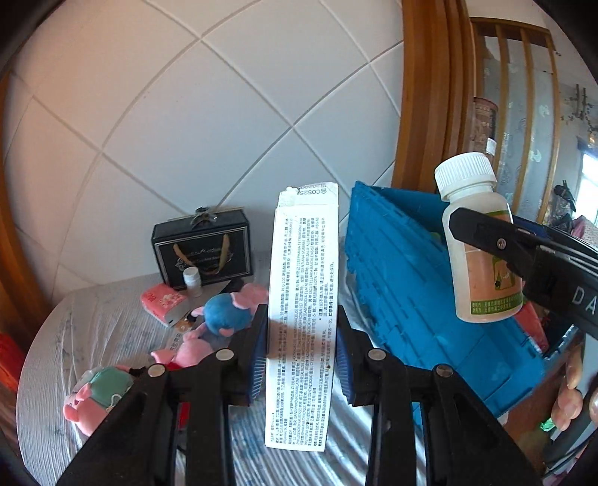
Tell me the distance from the viewpoint to the blue-and-pink plush pig seen at (224, 310). Report lengths in cm. Digits only.
45.6
Can you estimate how far the pink tissue pack seen at (163, 302) is from the tall white printed carton seen at (304, 318) (cm)? Digits only.
52.3
Could you figure out which of the black gift bag seen at (204, 251) and the point at (402, 168) is farther away?
point at (402, 168)
Measure how much further back the pink tissue pack seen at (163, 302) is relative to the tall white printed carton seen at (304, 318). Report lengths in cm. Digits only.
38.8
Work out how far the point at (149, 200) is from the camera's viewpoint. Report lengths in cm. Digits only.
56.3
